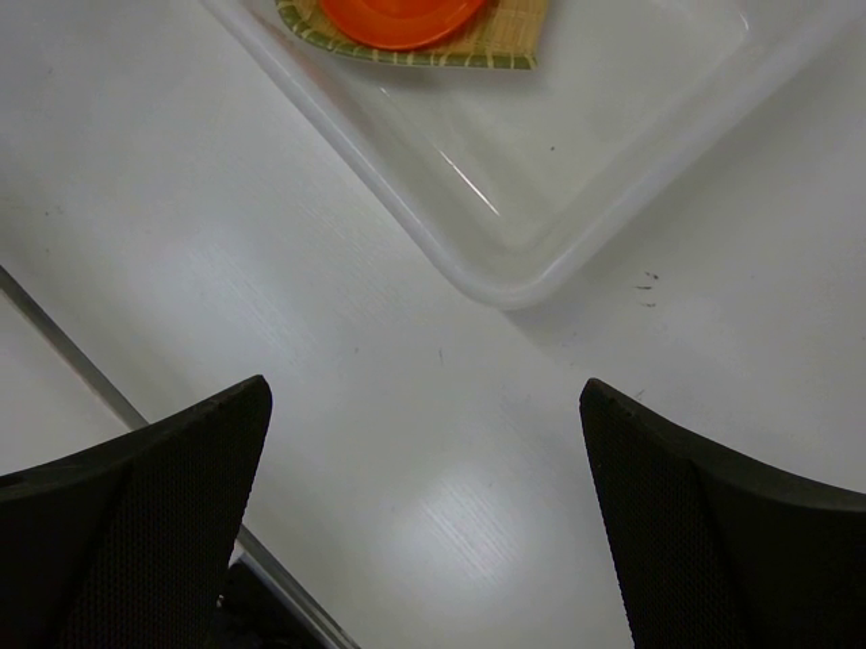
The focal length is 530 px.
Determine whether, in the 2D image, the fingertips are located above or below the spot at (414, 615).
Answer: above
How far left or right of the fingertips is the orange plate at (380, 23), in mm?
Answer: left 44 mm
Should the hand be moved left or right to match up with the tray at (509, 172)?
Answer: right
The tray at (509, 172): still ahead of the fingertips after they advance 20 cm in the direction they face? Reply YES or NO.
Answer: YES
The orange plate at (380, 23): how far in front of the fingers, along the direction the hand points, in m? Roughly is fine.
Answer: 0.33 m
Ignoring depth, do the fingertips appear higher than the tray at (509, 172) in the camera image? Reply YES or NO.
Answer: NO
